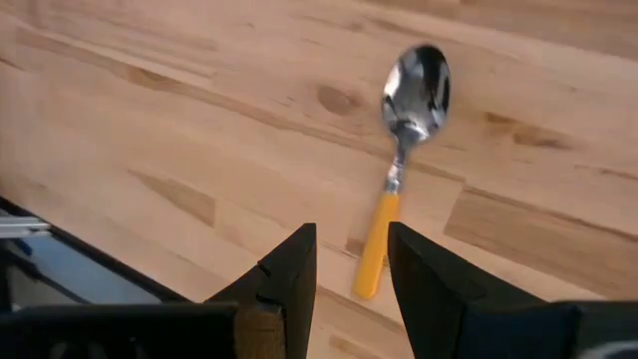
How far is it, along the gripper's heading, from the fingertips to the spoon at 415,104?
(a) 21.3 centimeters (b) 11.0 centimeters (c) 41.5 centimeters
b

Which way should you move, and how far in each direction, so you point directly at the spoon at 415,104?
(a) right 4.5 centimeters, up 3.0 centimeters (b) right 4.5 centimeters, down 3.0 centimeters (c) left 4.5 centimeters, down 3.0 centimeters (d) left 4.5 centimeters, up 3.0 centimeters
a

